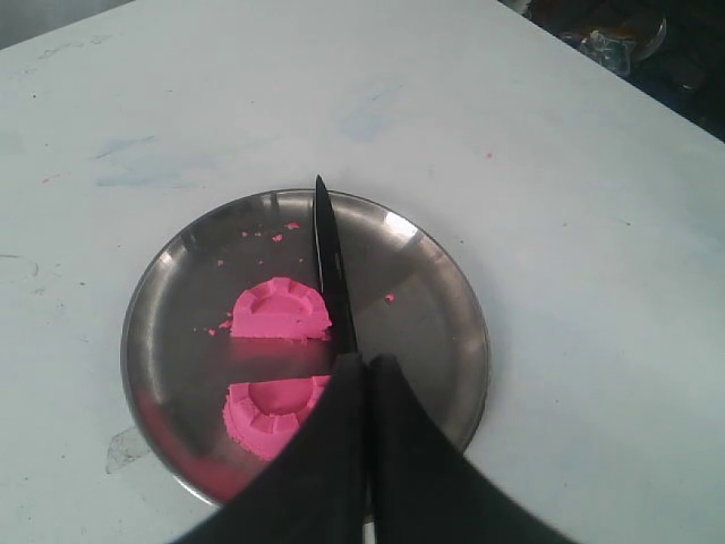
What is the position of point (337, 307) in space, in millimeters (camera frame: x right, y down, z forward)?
(-19, 47, 430)

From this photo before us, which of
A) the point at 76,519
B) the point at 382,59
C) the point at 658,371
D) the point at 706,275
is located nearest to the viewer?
the point at 76,519

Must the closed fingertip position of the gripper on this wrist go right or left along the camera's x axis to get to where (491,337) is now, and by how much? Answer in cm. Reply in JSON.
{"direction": "right", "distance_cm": 10.2}

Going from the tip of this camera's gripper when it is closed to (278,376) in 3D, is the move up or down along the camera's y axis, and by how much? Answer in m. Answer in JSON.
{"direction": "down", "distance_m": 0.060}

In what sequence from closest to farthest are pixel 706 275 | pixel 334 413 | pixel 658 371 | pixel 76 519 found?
pixel 334 413, pixel 76 519, pixel 658 371, pixel 706 275

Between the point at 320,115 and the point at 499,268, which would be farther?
the point at 320,115

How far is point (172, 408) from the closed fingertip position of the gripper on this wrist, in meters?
0.288

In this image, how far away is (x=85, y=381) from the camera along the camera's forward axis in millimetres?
373

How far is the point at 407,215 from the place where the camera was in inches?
19.89

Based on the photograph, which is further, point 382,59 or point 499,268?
point 382,59

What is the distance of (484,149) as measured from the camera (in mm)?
576

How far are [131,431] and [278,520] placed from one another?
0.339 metres

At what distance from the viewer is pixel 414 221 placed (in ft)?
1.651

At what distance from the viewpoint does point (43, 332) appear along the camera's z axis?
38.8 cm

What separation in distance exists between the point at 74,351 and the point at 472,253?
320 mm

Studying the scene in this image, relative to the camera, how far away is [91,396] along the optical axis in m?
0.368

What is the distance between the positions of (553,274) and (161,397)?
0.333 metres

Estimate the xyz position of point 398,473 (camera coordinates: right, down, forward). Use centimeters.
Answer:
(0.5, 3.0, 7.4)

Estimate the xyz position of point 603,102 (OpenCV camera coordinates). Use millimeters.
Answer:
(283, -168, 656)

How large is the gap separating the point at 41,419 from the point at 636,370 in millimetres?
430

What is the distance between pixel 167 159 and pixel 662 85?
1.956 meters

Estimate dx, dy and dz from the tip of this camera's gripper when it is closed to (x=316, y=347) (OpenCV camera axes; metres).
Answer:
(-0.035, 0.043, 0.293)

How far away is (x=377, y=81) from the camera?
0.613 m

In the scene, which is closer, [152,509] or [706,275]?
[152,509]

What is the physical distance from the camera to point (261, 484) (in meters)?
0.071

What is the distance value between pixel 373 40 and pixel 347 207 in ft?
0.888

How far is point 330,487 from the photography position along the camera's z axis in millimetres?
70
